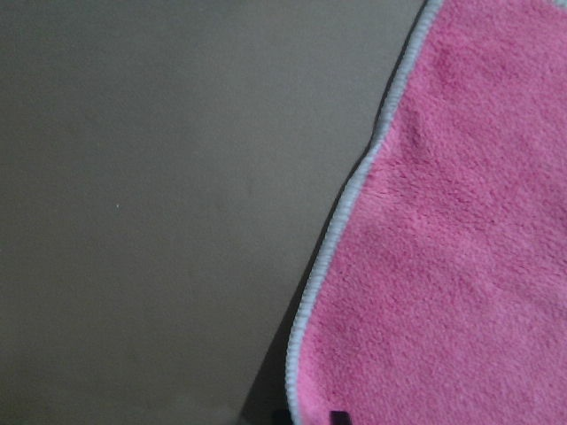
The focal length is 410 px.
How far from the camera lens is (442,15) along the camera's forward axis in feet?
0.606

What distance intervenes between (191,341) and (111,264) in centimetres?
4.4

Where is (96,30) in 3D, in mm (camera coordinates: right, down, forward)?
(-76, -75, 167)

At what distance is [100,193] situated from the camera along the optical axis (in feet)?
0.538

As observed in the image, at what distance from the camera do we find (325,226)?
17.4 centimetres

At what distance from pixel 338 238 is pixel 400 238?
27mm

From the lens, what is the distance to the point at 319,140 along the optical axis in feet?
0.578

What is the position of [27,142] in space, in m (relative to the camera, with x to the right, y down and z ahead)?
(-0.101, -0.029, 0.161)

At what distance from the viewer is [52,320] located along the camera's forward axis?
0.159 metres

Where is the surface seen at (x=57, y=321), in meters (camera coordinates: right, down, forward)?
(-0.088, 0.041, 0.159)

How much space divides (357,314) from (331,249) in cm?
2.9

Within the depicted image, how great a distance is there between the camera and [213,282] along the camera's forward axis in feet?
0.549

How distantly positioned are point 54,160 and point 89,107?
0.025 meters

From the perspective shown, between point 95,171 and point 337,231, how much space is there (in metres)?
0.101

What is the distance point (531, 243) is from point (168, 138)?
0.163m

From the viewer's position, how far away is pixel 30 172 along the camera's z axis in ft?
0.528

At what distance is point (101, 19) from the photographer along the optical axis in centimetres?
16.8

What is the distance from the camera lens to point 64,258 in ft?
0.527
